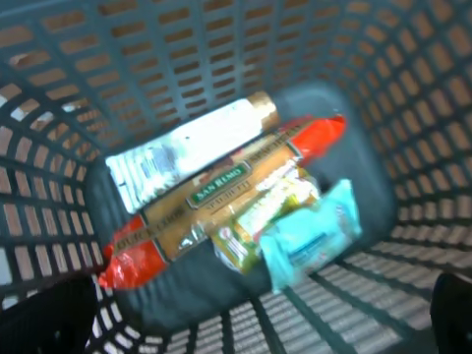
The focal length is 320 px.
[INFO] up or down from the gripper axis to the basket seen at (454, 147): down
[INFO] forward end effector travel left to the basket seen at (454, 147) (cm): 21.9
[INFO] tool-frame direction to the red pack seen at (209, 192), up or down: down
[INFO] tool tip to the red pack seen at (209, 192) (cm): 27.3
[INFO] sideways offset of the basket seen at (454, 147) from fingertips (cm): right by 19.1
